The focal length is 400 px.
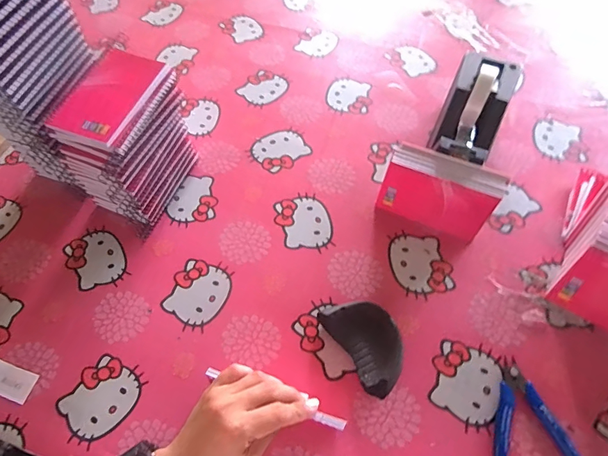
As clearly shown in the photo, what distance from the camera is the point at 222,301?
0.478 meters

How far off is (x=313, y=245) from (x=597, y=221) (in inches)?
12.81

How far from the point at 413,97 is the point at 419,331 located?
0.389 metres

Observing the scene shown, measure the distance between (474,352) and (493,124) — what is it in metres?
0.283

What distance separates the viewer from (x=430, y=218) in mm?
531

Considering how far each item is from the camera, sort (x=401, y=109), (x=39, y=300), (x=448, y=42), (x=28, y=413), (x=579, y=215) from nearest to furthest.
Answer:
1. (x=28, y=413)
2. (x=39, y=300)
3. (x=579, y=215)
4. (x=401, y=109)
5. (x=448, y=42)

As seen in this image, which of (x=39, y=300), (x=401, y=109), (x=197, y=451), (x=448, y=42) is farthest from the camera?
(x=448, y=42)

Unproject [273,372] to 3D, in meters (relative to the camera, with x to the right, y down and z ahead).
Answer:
(-0.035, 0.160, 0.442)

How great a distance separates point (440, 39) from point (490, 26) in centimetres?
10.0

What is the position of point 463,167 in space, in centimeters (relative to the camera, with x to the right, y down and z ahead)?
(18.7, -7.2, 49.1)

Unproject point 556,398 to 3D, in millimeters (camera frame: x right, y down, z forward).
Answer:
(264, 179, 445)

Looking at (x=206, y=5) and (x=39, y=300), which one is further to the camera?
(x=206, y=5)

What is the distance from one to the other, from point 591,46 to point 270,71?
55.8 centimetres

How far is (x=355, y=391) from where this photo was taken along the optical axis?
43.5 cm

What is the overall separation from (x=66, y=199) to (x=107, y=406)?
0.945 feet

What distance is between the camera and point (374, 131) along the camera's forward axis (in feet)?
2.055

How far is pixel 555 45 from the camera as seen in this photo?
738mm

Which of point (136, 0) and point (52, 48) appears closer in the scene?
point (52, 48)

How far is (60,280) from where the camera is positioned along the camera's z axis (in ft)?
1.578

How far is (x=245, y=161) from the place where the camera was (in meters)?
0.590

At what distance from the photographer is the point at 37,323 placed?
455 millimetres

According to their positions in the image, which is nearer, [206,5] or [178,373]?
[178,373]

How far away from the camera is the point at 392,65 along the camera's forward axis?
70.6 cm
